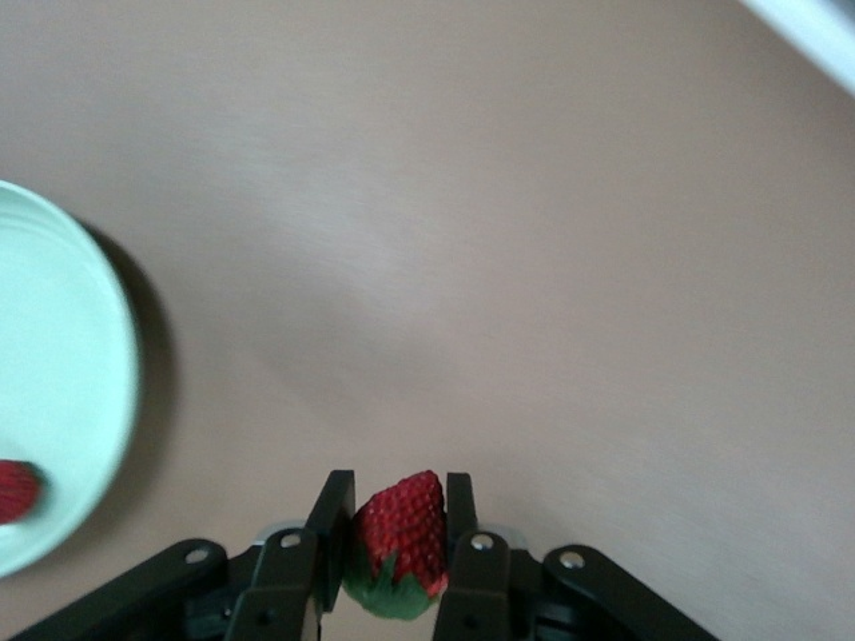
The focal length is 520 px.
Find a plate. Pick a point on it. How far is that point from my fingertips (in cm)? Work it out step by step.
Where the fingertips would meet: pixel (399, 521), depth ≈ 16.4 cm
Plate: pixel (62, 401), depth ≈ 26.2 cm
Ahead = object depth - fingertip depth = 26.2 - 16.4 = 9.8 cm
Right of the fingertips ≈ -17.8 cm
Down from the fingertips ≈ -2.4 cm
Total distance = sqrt(ahead^2 + right^2 + down^2) = sqrt(9.8^2 + (-17.8)^2 + (-2.4)^2) = 20.5 cm
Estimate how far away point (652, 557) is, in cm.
24.0
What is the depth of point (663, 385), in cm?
24.4
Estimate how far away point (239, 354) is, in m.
0.26
